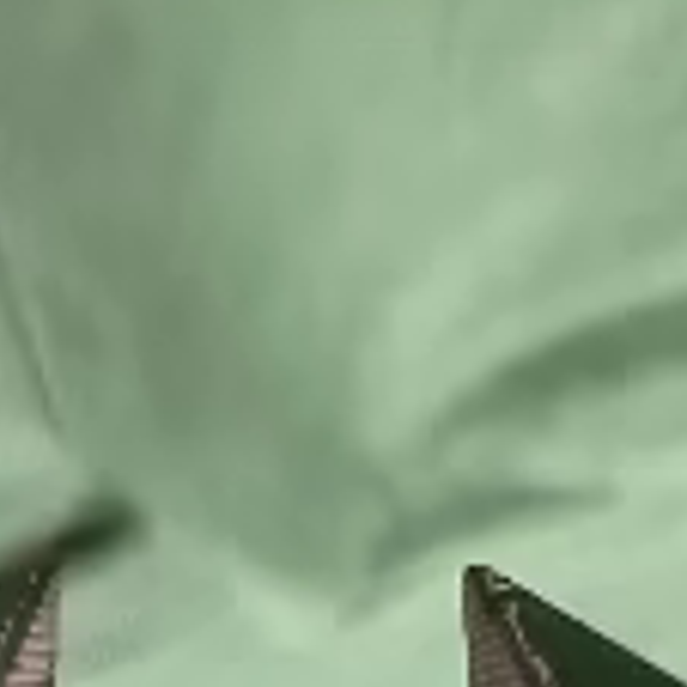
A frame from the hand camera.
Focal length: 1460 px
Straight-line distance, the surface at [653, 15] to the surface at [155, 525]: 98 mm.
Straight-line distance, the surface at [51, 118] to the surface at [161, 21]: 16 mm.
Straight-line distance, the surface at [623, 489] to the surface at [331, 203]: 91 mm.
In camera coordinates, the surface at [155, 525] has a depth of 208 mm.
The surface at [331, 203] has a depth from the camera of 171 mm.
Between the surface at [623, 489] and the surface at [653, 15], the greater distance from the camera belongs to the surface at [623, 489].
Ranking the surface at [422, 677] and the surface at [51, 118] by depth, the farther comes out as the surface at [422, 677].
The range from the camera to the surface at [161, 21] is 145 mm.
